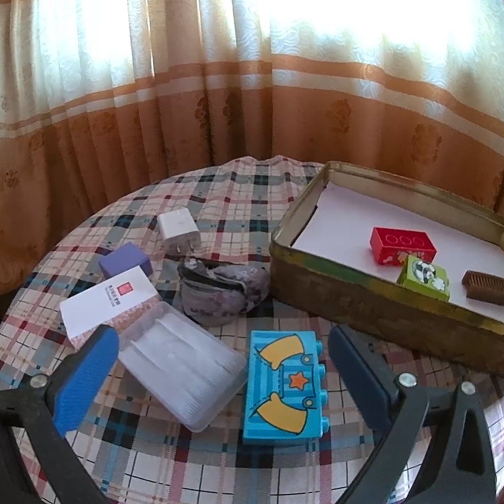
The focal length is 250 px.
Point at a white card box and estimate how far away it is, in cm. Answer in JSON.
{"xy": [105, 300], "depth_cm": 17.2}
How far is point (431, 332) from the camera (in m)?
0.12
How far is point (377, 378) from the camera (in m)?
0.07
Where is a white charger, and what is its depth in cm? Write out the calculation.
Pixel: (178, 231)
Endpoints: (160, 239), (198, 228)
Size in the image = √((198 - 160)² + (239 - 228)²) = 40 px
True size ≈ 3.8 cm
Depth = focal length · true size / size in the image = 250 · 3.8 / 40 = 23.8 cm
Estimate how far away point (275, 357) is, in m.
0.13
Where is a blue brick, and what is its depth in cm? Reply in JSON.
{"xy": [281, 385], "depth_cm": 11.4}
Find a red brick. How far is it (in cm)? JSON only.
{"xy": [401, 245], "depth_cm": 18.8}
